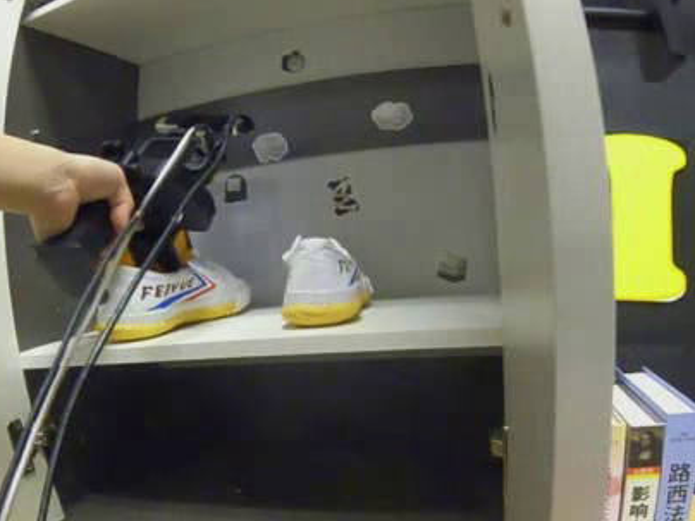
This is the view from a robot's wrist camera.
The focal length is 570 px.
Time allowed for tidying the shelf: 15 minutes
<question>Camera distance of the surface at 121,437?</question>
<answer>630 millimetres.</answer>
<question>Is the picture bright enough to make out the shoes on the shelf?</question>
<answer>Yes, the shoes are lit well enough to see clearly.</answer>
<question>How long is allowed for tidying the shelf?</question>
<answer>15 minutes</answer>
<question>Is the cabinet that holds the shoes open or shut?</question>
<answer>The cabinet is open.</answer>
<question>Range to the shoe cabinet at pixel 307,337?</question>
<answer>392 millimetres.</answer>
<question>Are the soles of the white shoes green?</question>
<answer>No, they are yellow.</answer>
<question>At what distance from the camera does the surface at 239,159 appear?</question>
<answer>706 millimetres.</answer>
<question>Tell me the distance from the viewpoint to the surface at 257,171.</question>
<answer>701 millimetres.</answer>
